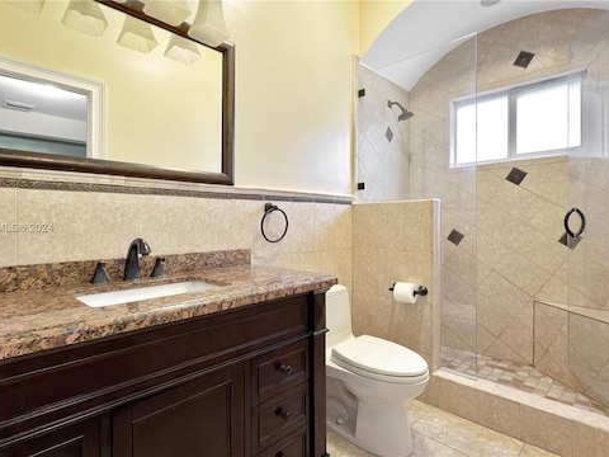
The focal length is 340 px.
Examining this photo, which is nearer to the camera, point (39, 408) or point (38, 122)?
point (39, 408)

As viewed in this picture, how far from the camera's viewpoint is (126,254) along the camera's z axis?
1362mm

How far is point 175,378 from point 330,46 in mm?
2230

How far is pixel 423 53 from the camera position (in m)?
2.47

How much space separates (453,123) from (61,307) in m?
2.43

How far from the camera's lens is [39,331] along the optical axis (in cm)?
70

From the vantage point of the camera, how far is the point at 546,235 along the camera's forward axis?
8.30ft

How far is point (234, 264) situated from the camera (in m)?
1.72

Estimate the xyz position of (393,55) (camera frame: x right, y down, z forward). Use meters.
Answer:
(0.72, -1.41, 2.80)

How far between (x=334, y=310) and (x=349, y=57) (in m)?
1.80

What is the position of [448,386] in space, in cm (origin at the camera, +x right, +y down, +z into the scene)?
(88, 97, 212)

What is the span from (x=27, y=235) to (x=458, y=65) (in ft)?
8.48

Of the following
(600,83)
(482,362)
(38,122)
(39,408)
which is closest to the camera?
(39,408)

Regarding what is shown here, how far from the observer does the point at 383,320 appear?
2.36m

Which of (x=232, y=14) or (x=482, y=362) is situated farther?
(x=482, y=362)

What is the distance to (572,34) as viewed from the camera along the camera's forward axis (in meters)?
2.49

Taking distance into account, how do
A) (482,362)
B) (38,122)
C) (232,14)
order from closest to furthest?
(38,122)
(232,14)
(482,362)

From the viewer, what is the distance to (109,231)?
132cm

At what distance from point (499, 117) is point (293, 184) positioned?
5.94 feet

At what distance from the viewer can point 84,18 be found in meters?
1.29

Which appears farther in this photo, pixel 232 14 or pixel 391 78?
pixel 391 78

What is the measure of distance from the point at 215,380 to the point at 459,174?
6.56 feet

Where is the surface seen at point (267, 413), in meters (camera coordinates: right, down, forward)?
(-0.13, 0.64, 1.18)
